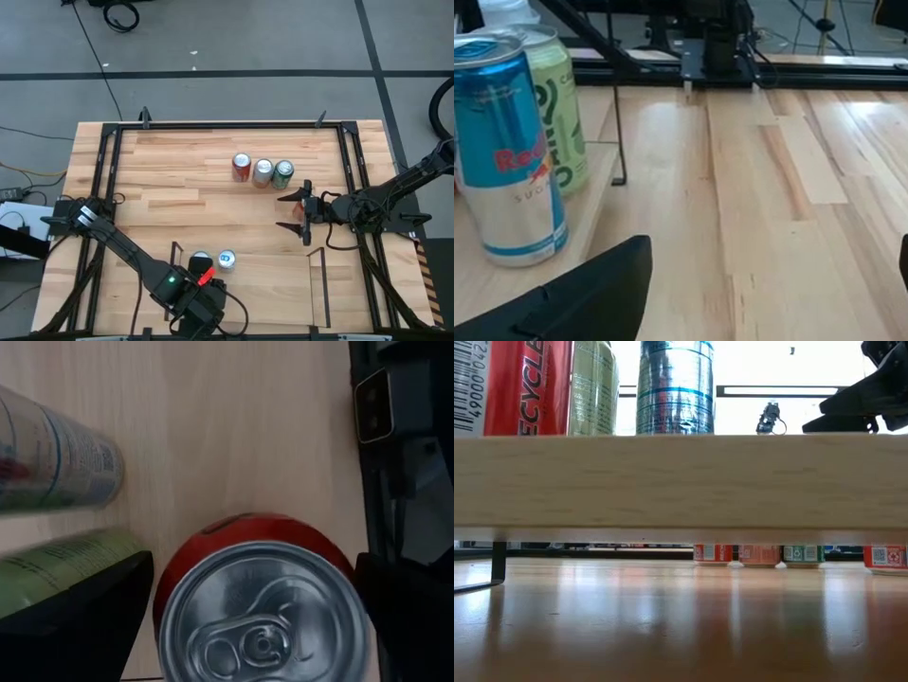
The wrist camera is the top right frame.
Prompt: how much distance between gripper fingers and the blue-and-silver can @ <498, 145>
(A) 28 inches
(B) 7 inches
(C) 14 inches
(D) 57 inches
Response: B

